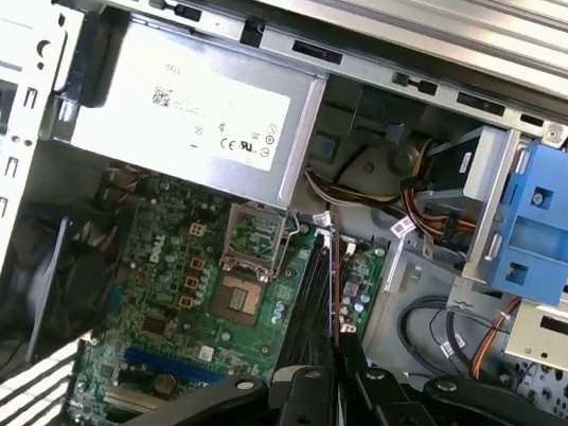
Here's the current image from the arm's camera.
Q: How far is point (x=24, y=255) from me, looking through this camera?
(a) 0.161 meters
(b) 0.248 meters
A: b
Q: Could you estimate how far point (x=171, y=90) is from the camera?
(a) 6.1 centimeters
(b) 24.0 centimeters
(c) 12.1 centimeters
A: b
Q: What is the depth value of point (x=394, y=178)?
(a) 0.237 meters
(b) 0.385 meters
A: b
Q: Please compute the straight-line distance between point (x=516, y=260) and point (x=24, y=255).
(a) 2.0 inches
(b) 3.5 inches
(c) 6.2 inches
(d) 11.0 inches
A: d
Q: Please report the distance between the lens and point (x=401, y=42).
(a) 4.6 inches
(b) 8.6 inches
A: b
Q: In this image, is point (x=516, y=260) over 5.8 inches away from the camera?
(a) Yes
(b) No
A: a
